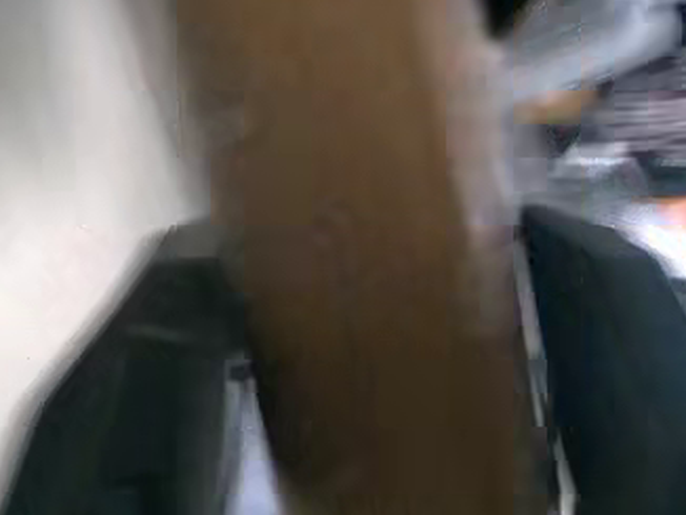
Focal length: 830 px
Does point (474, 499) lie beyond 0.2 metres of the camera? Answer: no
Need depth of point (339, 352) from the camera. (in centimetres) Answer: 7.6 centimetres
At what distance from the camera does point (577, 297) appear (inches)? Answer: 3.0 inches
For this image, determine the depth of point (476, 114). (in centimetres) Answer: 7.0 centimetres
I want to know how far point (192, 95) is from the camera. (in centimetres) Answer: 7.0 centimetres
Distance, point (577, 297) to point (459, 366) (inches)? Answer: 0.5 inches
